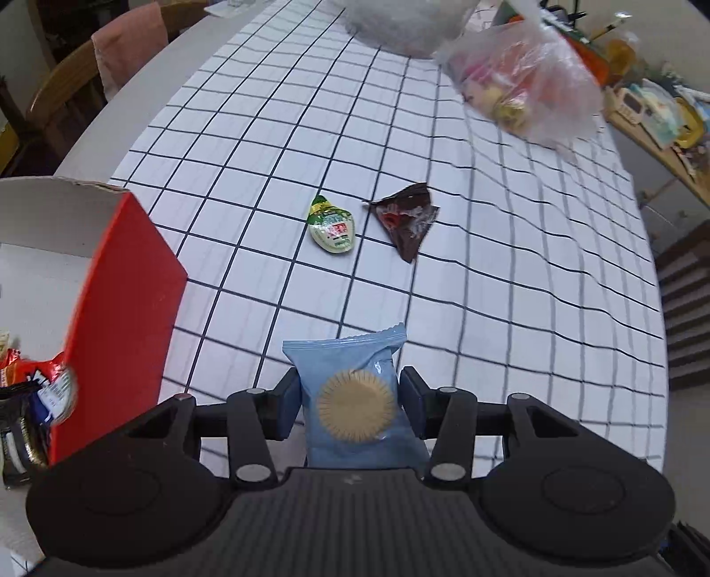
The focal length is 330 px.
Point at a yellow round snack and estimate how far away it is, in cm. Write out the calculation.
Position in the image: (356, 403)
Edges: (327, 430), (383, 381)
Size in pixels = √((383 − 327)² + (430 − 381)²) = 74 px
Physical size ≈ 3.2 cm
Depth = focal length × physical size / size in pixels = 330 × 3.2 / 74 = 14.3 cm
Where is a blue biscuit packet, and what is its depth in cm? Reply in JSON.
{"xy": [395, 447], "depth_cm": 13.4}
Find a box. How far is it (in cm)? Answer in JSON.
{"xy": [92, 283], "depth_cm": 12.0}
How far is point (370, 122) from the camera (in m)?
0.325
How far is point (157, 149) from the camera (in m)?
0.276
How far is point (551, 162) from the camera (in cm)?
35.6
